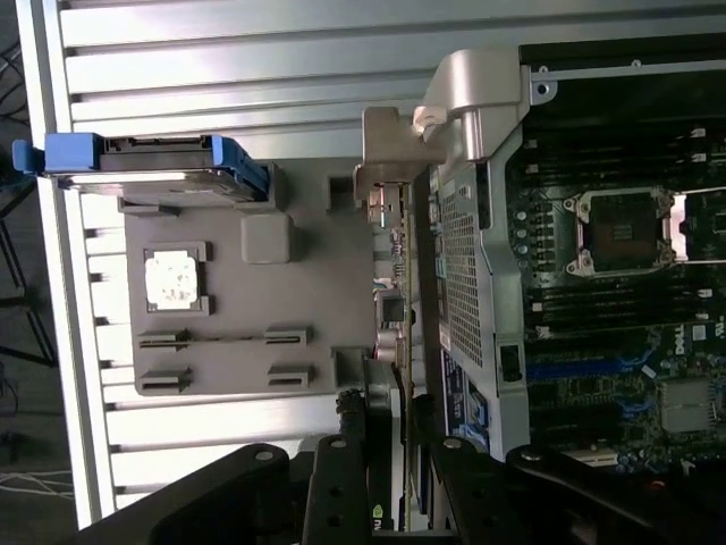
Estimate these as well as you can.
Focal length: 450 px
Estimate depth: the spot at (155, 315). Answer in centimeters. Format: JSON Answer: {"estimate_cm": 38.4}
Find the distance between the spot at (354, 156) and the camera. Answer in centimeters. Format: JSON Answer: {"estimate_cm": 39.7}
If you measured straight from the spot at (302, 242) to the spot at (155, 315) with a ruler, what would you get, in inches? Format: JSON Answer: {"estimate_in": 5.5}
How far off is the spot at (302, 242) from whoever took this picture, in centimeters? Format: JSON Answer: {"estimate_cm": 39.7}
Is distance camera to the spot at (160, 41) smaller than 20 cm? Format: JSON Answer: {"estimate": false}
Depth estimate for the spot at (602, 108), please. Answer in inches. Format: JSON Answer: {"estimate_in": 12.4}
